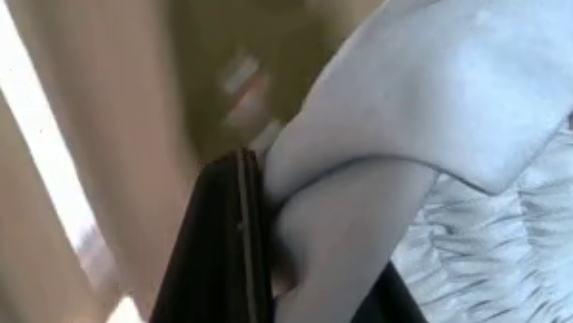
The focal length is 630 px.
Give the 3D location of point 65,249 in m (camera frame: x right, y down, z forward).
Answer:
(-0.343, 0.136, 0.929)

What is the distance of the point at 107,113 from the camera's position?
0.83 metres

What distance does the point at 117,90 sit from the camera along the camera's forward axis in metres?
0.82

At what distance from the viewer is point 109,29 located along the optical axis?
0.76 meters

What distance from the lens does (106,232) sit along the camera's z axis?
3.117 ft

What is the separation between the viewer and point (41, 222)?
34.63 inches

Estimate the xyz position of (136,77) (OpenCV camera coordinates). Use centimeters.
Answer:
(-20.2, -11.3, 82.6)

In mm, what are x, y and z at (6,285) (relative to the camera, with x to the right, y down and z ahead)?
(-446, 198, 939)

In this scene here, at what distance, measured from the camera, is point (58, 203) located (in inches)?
34.52

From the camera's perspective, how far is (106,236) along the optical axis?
952 mm

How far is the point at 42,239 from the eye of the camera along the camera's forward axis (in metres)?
0.90

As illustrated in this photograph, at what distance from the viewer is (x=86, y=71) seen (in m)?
0.78
